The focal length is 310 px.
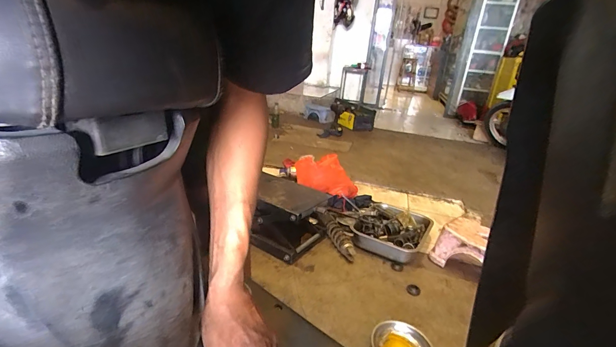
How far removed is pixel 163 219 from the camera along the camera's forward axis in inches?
10.90

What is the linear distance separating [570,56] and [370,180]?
1.703 meters

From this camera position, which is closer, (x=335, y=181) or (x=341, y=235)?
(x=341, y=235)

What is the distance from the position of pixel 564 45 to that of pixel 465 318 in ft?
2.777

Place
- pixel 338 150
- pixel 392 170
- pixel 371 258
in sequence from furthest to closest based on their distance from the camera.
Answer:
pixel 338 150 > pixel 392 170 > pixel 371 258

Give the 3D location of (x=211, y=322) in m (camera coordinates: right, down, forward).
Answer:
(-0.100, 0.155, 0.323)

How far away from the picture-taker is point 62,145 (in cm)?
16.5

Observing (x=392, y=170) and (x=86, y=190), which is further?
(x=392, y=170)

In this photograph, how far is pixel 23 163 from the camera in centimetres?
15.9

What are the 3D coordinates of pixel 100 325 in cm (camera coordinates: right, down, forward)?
(-15.2, 11.2, 22.8)

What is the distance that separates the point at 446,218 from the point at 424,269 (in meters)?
0.503

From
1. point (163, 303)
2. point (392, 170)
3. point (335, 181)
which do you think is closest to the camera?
point (163, 303)

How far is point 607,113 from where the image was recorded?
0.161 meters

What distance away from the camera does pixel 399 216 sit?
1.343 meters

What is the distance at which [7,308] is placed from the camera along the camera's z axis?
0.620 ft

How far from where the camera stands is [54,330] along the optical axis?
0.206 m

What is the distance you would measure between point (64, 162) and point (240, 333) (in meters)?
0.241

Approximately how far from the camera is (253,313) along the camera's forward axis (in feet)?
1.137

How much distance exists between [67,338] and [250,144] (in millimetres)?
234

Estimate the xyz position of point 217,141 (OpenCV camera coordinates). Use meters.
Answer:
(-0.110, -0.039, 0.376)

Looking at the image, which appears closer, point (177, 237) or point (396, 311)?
point (177, 237)

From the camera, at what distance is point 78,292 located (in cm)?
21.4

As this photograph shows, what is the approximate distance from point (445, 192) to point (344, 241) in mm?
933
